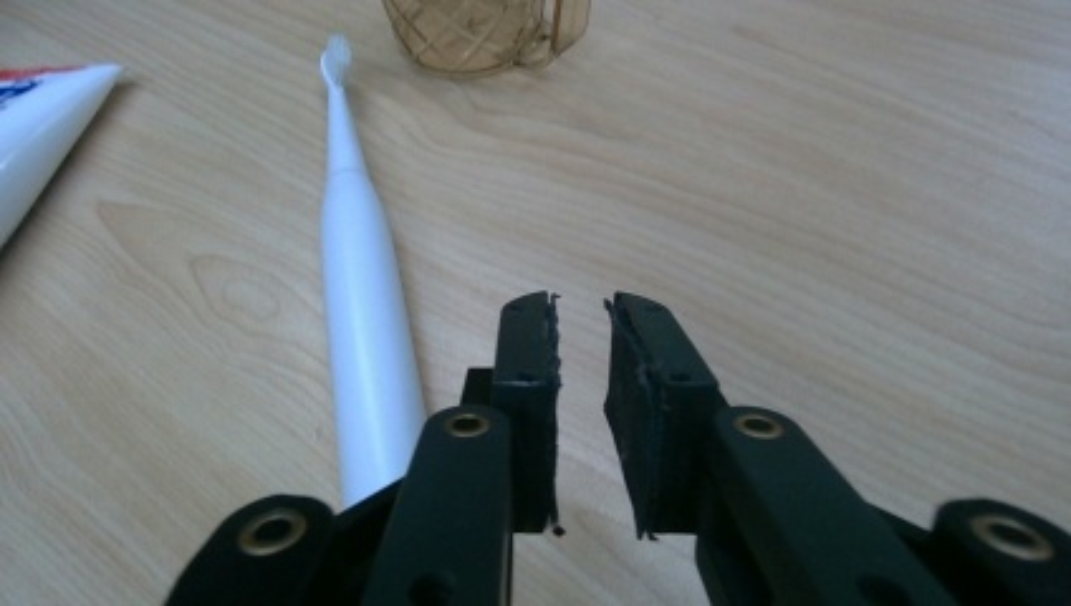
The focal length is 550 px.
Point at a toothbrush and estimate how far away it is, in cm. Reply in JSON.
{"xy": [380, 415], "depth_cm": 15.5}
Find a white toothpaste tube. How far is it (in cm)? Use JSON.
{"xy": [54, 94], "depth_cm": 22.8}
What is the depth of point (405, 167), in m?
0.222
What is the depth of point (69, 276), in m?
0.201
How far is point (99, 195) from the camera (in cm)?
22.2
